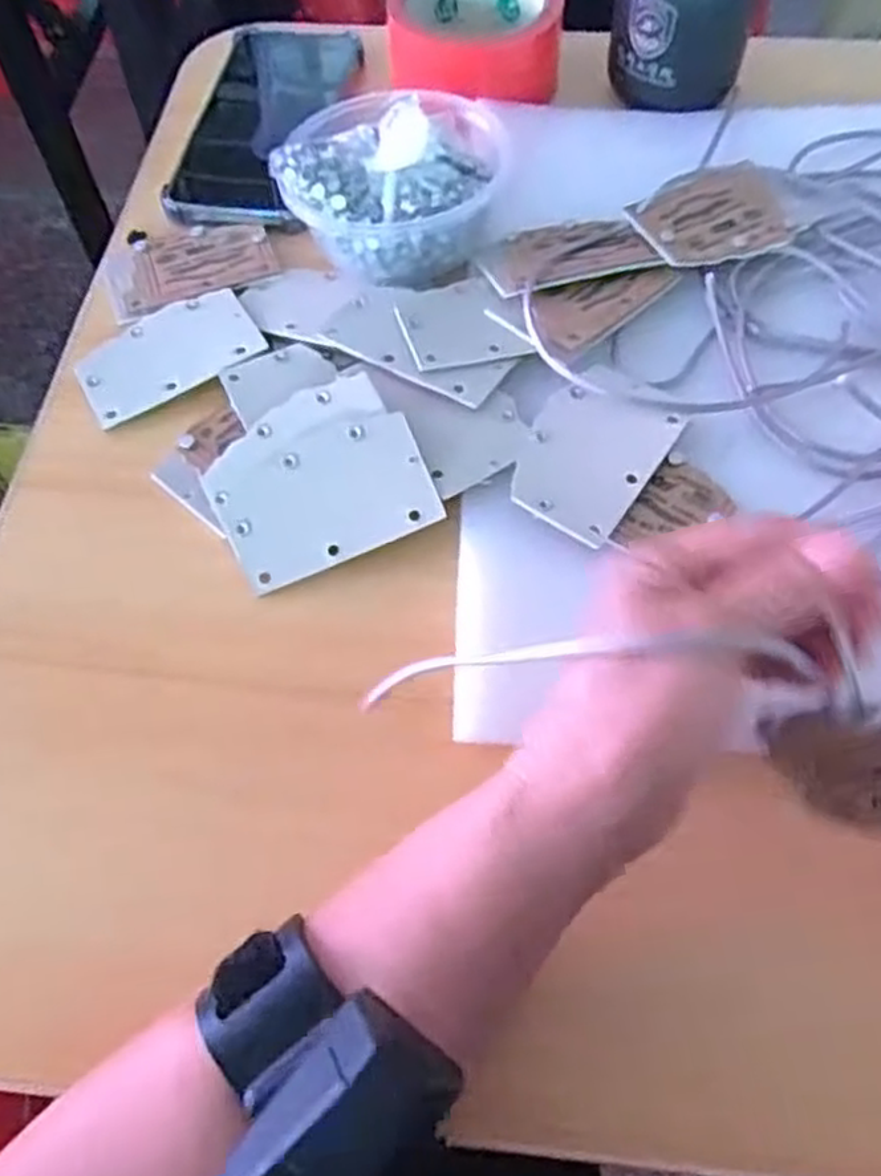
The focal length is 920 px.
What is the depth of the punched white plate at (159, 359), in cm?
43.5
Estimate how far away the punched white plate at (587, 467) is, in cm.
38.5
